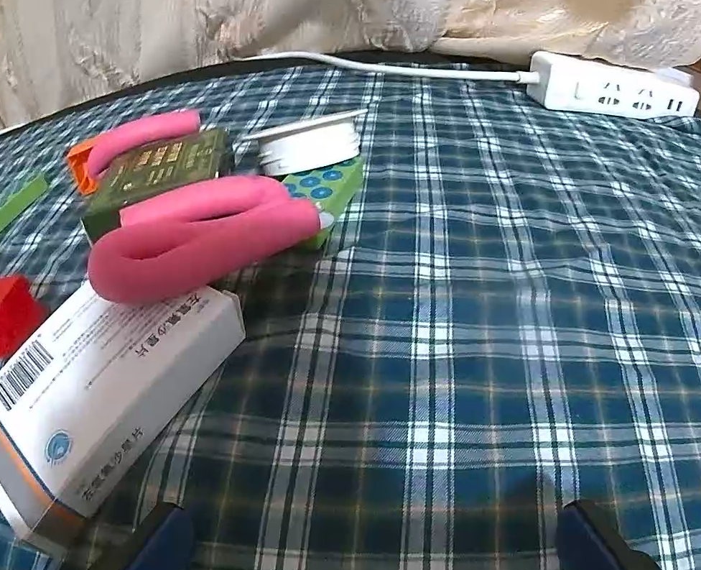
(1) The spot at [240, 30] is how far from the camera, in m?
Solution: 0.389 m
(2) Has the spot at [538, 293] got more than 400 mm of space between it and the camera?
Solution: No
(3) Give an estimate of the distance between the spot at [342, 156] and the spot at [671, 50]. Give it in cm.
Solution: 30.6 cm
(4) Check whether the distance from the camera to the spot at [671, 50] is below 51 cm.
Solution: Yes
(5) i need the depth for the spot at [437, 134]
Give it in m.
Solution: 0.264 m
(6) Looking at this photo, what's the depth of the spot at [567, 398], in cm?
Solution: 12.6 cm
